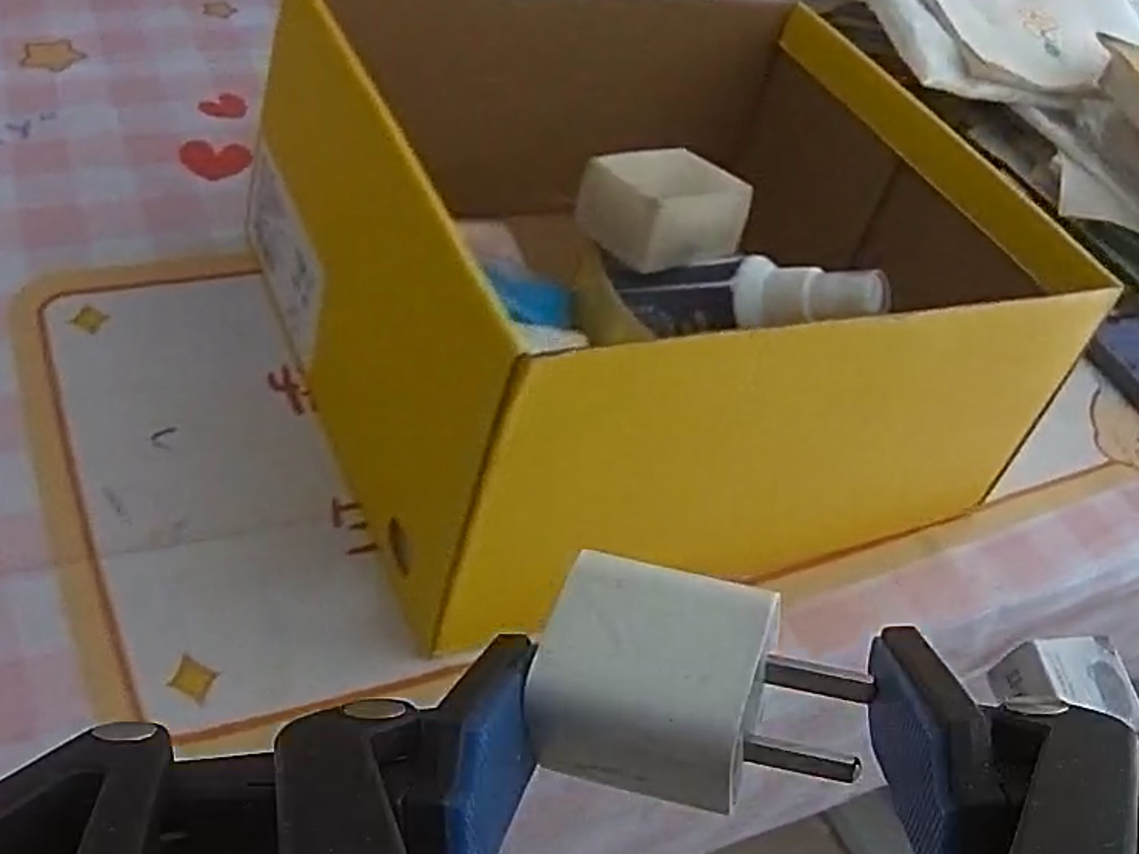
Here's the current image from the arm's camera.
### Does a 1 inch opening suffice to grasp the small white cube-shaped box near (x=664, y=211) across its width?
No

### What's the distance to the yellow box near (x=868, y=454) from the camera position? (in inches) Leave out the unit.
14.6

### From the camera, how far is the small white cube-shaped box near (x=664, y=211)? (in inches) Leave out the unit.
15.8

